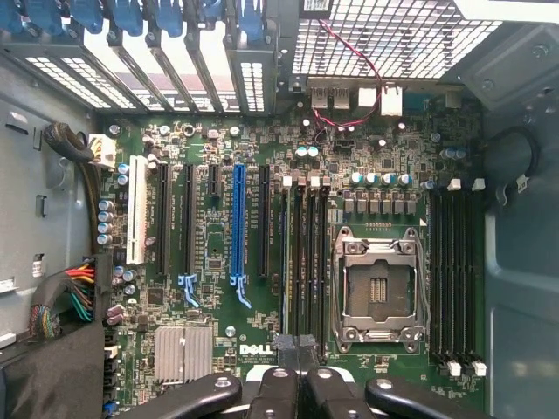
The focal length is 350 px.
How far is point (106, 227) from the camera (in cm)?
27.7
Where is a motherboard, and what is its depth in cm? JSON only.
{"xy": [257, 230], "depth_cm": 28.9}
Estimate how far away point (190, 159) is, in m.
0.29
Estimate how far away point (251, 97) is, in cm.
25.0
